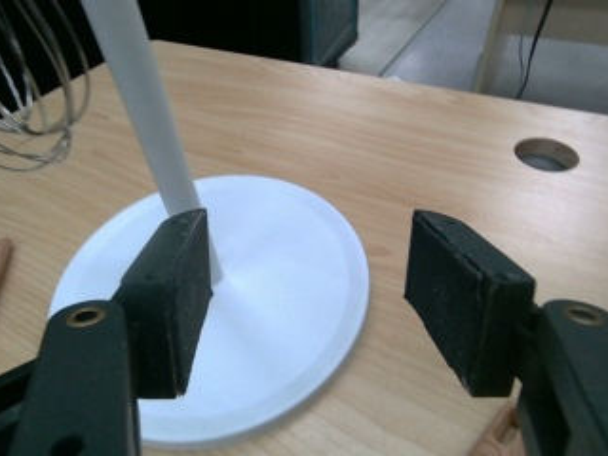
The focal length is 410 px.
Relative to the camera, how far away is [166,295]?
70 millimetres

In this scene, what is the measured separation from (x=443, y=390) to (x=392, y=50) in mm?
2152

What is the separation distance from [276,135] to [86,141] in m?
0.199

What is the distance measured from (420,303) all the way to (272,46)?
5.020ft

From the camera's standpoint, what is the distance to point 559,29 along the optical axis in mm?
1257

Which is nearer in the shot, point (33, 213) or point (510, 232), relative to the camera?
point (510, 232)

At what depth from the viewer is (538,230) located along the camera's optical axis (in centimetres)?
30.1

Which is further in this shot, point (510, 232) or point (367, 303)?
point (510, 232)

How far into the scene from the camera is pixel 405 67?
6.413ft

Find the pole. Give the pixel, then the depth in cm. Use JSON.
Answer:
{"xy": [141, 94], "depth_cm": 17.2}

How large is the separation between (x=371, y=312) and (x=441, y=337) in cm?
17.3

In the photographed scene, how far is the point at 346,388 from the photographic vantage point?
0.743 feet

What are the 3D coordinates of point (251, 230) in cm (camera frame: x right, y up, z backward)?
(-3.8, -0.2, -30.0)

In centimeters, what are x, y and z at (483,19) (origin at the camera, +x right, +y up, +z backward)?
(97.2, 112.9, -227.0)

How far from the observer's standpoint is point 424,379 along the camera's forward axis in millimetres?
228

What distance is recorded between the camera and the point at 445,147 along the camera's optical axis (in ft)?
1.235

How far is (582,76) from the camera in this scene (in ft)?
5.830

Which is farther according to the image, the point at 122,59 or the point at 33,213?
the point at 33,213
